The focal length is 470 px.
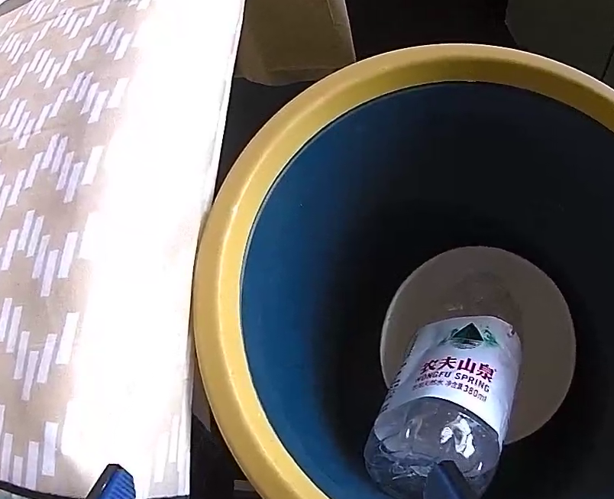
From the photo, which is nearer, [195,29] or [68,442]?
[68,442]

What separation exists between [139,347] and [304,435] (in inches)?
3.10

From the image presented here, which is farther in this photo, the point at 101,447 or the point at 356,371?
the point at 356,371

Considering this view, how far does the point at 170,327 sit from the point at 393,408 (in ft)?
0.374

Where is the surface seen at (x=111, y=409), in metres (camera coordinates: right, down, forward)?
(-0.058, 0.045, 0.124)

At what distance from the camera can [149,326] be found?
144mm

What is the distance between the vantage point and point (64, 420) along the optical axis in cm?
11.8

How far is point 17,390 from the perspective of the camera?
0.126m

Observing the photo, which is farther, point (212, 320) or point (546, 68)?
point (546, 68)

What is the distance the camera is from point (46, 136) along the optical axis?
0.170m

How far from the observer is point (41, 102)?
182 mm

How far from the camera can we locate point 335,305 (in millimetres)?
272

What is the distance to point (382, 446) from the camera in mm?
201

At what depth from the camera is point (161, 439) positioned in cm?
13.6

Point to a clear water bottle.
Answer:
(454, 401)

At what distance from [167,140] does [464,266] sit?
20.6 cm

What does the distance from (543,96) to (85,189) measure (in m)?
0.200

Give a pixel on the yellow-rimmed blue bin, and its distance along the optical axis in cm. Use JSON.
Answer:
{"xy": [470, 80], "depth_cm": 20.5}

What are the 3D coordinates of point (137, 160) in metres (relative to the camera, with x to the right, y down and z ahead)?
(-0.058, -0.033, 0.157)
